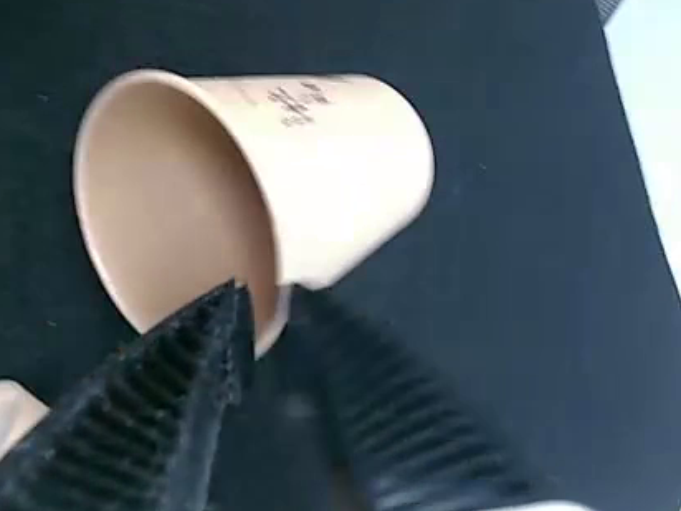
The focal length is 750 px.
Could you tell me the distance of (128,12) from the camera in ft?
0.673

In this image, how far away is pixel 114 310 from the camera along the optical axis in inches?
8.35

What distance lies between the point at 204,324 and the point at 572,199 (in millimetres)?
284

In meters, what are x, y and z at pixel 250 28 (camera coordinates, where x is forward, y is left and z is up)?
(0.234, 0.029, 0.072)

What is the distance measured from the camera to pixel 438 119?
0.298 m

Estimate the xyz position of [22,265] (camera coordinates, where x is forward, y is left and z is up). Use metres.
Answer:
(0.193, 0.082, -0.003)

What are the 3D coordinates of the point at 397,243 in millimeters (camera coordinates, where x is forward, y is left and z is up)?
(288, -22, 4)

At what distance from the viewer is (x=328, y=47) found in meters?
0.256

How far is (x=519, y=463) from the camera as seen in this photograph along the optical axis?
0.312 feet

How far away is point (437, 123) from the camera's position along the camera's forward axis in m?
0.298

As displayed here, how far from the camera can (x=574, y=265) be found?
14.76 inches

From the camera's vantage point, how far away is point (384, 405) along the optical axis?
4.07 inches

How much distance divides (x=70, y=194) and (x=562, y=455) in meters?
0.280

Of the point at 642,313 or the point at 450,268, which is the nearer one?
the point at 450,268

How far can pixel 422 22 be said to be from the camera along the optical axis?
11.32 inches

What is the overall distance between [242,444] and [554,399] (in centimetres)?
18.3

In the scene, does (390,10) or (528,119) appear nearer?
(390,10)

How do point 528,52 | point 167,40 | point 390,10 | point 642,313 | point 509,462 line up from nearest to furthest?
1. point 509,462
2. point 167,40
3. point 390,10
4. point 528,52
5. point 642,313

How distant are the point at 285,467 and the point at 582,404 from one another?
0.624 feet

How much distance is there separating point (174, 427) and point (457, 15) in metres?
0.244

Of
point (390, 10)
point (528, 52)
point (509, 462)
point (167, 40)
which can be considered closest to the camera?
point (509, 462)

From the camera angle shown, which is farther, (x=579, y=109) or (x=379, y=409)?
(x=579, y=109)

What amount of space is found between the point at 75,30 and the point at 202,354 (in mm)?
121
